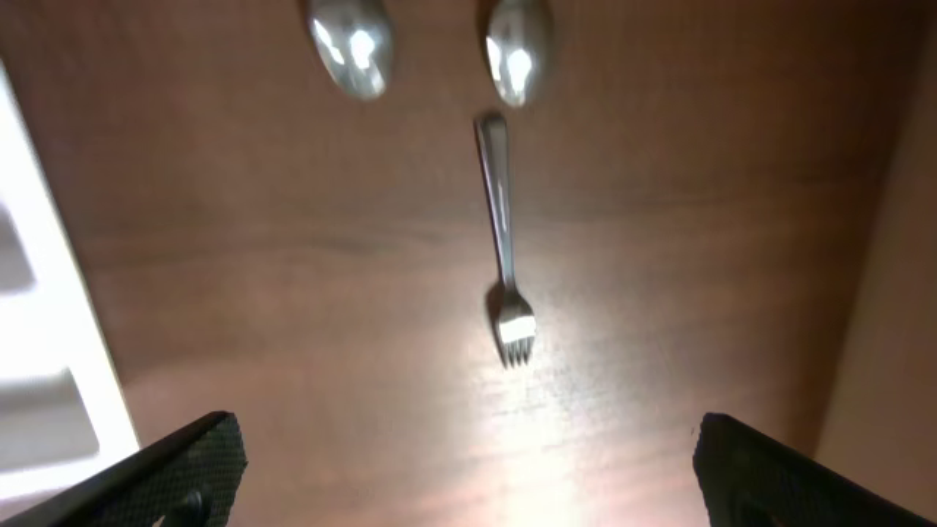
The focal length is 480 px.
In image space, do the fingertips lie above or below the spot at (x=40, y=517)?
above
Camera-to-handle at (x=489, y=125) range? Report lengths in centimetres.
roughly 29.9 cm
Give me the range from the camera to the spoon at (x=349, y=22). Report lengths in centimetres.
roughly 26.2 cm
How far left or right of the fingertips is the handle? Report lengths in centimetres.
right: 1.4 cm
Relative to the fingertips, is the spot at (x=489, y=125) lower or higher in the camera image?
higher
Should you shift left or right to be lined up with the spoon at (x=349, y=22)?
left
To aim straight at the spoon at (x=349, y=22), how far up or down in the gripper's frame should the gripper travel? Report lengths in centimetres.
up: 8.3 cm
